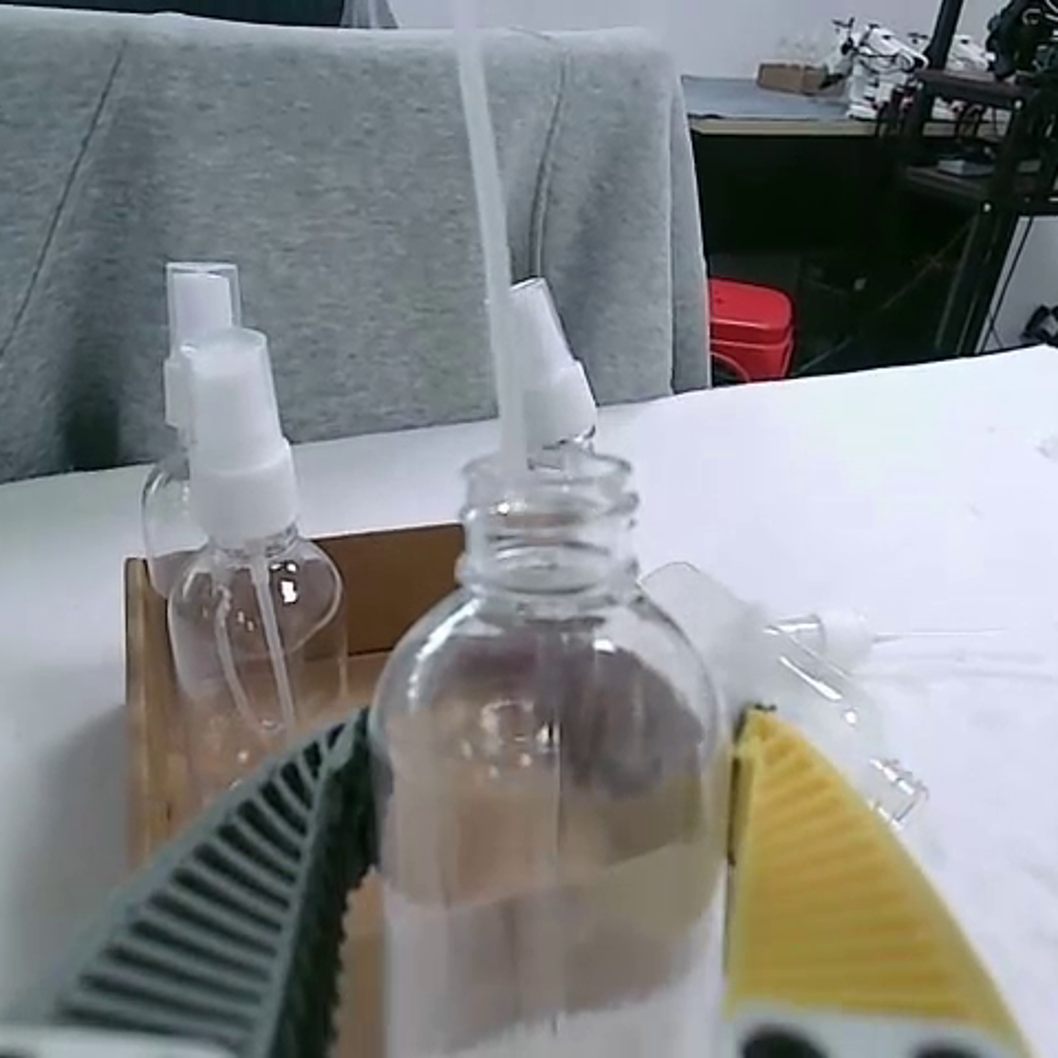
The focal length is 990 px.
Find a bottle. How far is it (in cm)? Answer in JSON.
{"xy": [549, 748], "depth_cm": 10.9}
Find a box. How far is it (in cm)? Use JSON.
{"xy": [397, 574], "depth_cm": 38.7}
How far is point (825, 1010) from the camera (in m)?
0.078
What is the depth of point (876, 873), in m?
0.090
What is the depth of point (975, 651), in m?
0.408
